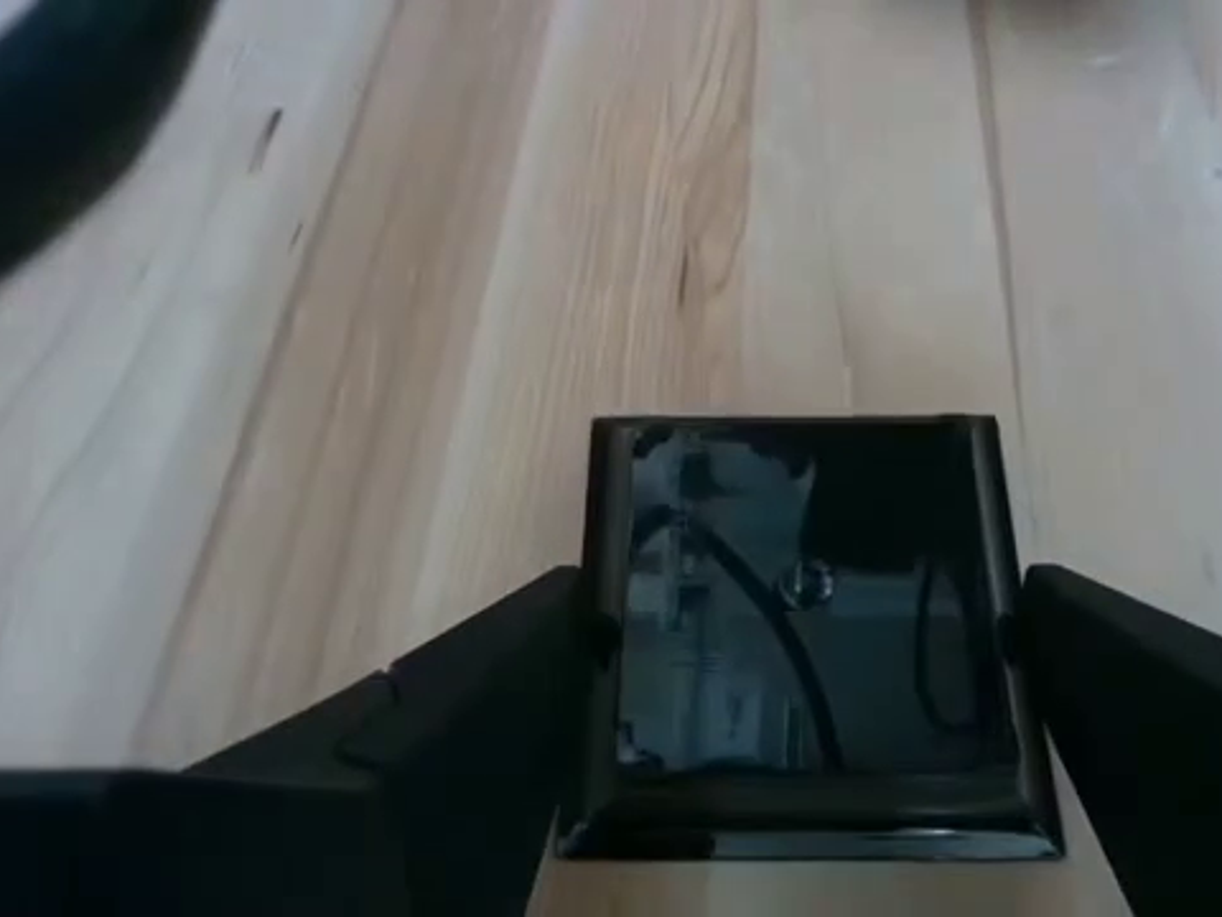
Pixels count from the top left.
Query: In this image, is the square glossy black mini plate narrower than 10 cm? Yes or no?
Result: yes
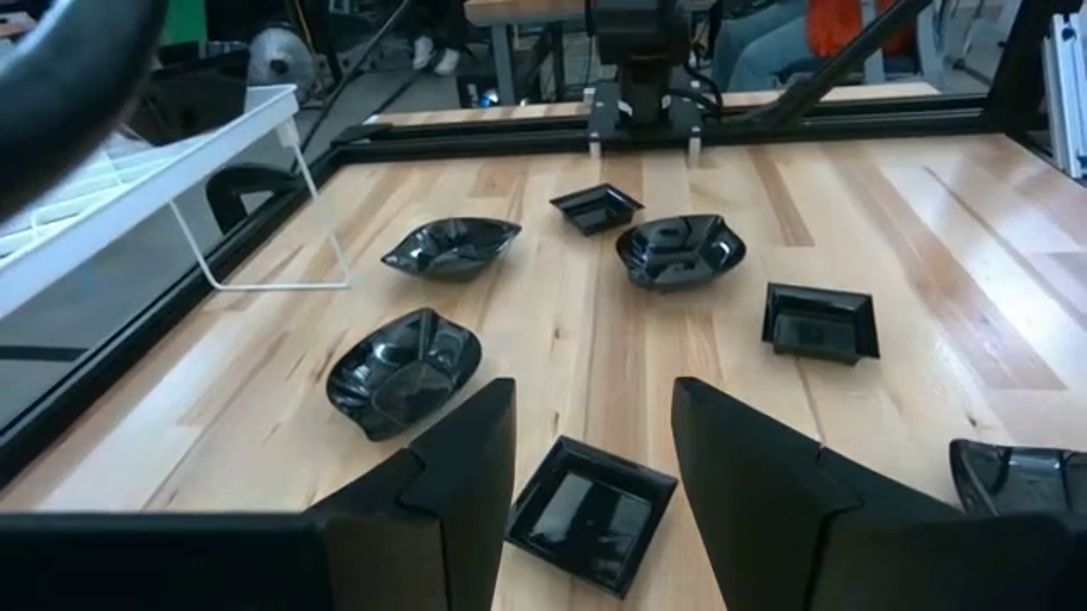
Query: In this image, is the square plate narrower than 3 cm? Yes or no?
Result: no
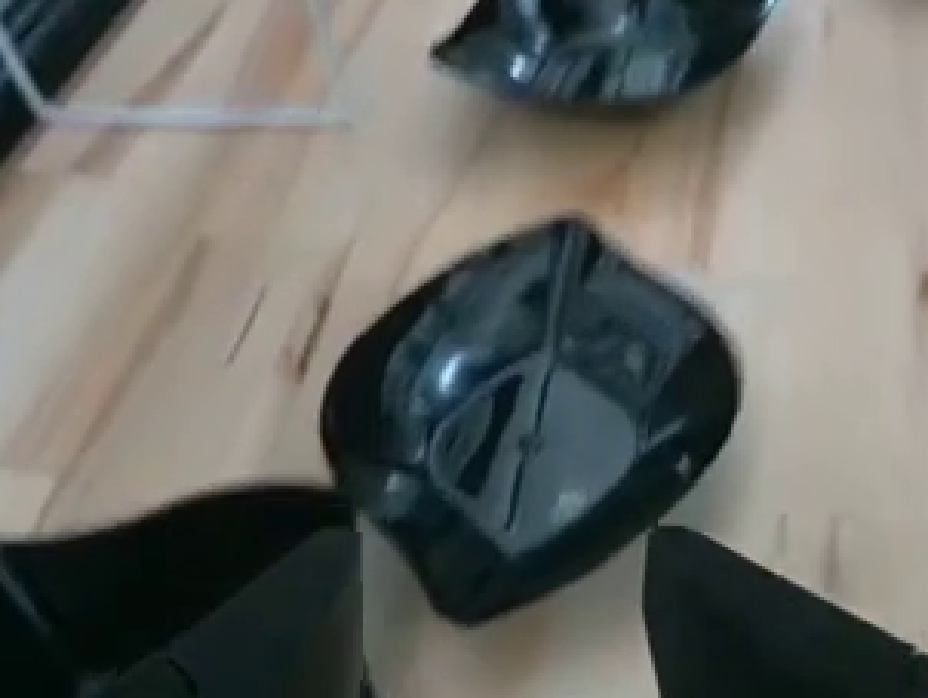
Query: In this image, is the rounded dish narrower than 17 cm? Yes or no?
Result: yes
